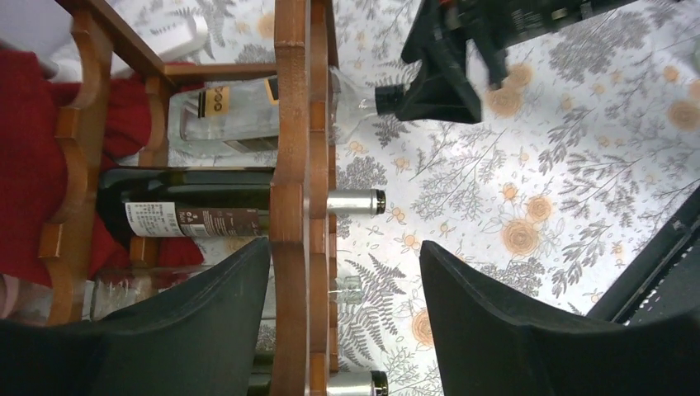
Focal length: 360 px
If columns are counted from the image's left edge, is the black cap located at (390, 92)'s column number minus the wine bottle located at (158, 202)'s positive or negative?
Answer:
Positive
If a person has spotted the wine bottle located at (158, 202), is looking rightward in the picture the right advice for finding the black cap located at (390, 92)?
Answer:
Yes
